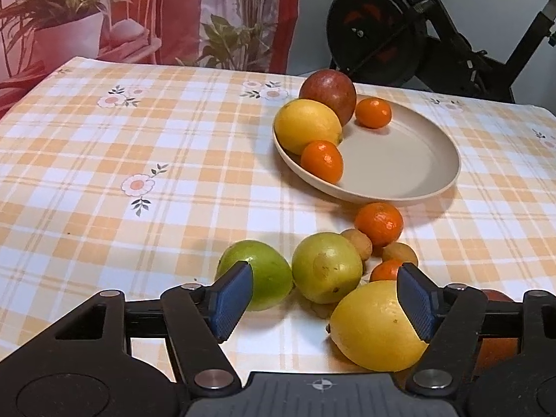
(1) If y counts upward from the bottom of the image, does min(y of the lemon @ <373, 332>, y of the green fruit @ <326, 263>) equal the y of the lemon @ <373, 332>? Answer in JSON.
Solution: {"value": "yes"}
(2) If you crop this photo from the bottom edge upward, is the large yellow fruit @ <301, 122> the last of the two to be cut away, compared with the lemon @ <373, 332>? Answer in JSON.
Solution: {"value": "yes"}
